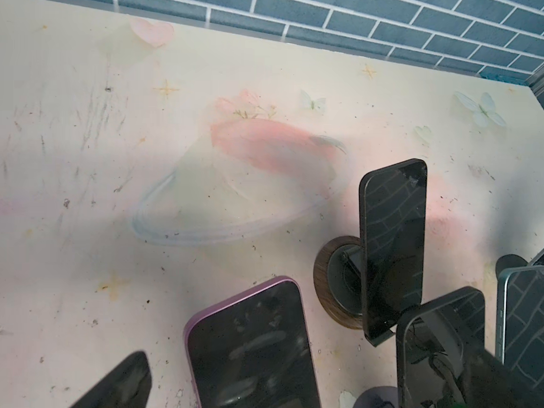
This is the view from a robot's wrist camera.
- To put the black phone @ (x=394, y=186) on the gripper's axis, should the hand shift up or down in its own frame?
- Down
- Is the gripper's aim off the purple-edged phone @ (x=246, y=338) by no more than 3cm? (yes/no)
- No
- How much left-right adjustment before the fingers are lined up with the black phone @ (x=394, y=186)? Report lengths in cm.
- Right 7.6cm
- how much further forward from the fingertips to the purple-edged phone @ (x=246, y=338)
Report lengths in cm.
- About 6.3cm
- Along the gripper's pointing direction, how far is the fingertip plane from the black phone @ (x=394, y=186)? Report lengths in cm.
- About 16.9cm
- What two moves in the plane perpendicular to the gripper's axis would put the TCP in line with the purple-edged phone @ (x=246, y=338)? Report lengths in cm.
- Left 3.1cm, then down 6.8cm
